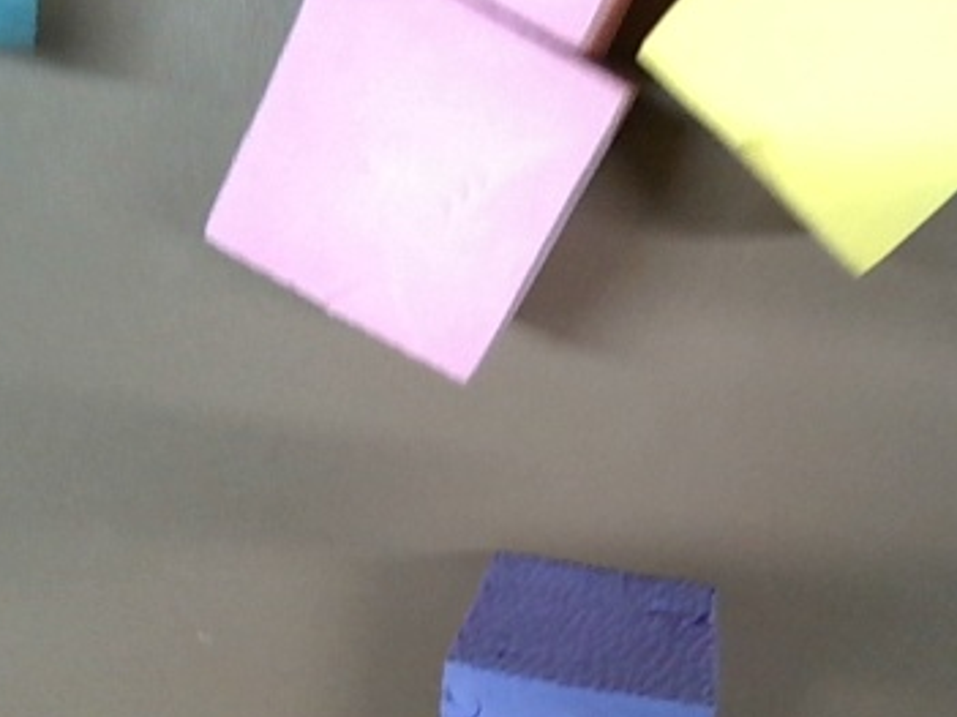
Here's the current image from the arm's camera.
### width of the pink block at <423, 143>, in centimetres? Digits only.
5.9

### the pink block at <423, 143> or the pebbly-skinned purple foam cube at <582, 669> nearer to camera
pink block

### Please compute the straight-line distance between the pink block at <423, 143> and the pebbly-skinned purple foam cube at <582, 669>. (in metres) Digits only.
0.119

